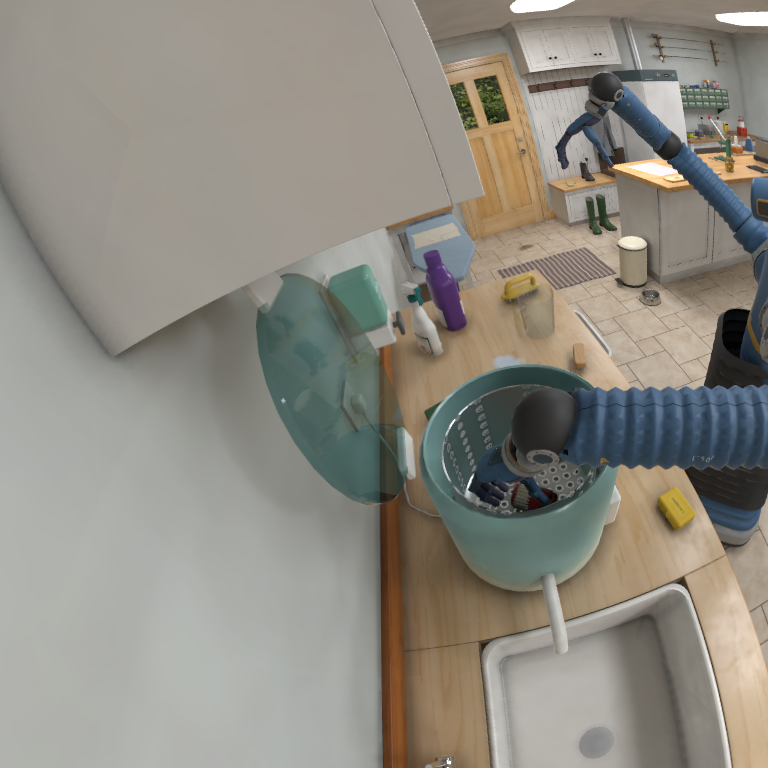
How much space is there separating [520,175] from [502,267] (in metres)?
1.364

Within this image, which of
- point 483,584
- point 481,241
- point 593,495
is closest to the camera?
point 593,495

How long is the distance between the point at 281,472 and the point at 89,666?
1.117 ft

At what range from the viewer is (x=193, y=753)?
161 mm

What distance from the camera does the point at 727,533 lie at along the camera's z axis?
0.991 m

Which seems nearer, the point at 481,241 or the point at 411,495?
the point at 411,495

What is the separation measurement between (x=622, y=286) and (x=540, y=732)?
10.140 ft

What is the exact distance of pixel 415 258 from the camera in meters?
2.102

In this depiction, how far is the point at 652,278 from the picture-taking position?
2519mm

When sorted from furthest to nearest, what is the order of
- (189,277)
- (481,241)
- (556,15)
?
(481,241)
(556,15)
(189,277)

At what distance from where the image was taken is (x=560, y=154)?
0.807 m

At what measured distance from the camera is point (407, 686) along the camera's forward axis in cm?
54.1

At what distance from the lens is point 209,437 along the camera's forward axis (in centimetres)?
35.0

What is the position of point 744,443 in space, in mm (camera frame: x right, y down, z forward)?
(338, 56, 229)

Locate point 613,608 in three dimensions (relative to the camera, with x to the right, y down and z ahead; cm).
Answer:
(42.0, 41.1, 50.4)

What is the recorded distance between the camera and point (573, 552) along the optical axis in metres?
0.490

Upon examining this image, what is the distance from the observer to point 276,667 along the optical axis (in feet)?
1.002

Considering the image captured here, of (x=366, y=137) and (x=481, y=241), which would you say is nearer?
(x=366, y=137)

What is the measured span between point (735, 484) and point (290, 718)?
1550 mm

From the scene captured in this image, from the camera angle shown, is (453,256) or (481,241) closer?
(453,256)

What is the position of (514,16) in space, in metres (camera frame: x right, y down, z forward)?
(1.209, -3.403, 2.089)

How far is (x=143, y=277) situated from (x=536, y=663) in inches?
38.68

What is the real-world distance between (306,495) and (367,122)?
0.467 metres
